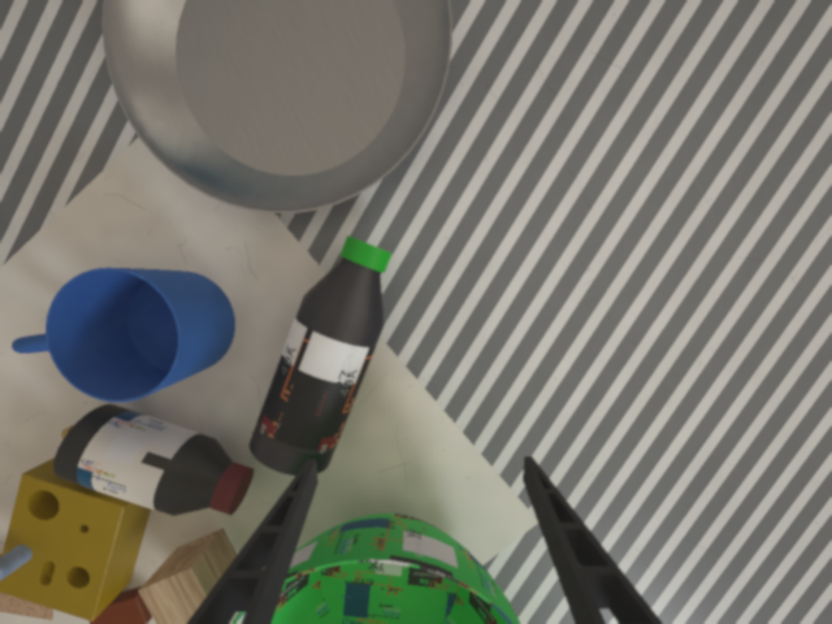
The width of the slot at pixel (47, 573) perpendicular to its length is 8 millimetres.
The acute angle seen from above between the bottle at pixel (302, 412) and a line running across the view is 68 deg.
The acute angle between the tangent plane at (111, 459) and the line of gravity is 68 deg.
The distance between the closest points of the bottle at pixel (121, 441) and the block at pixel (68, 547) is 5 millimetres.
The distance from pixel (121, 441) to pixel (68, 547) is 91 millimetres.
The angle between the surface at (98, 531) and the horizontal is 0 deg.
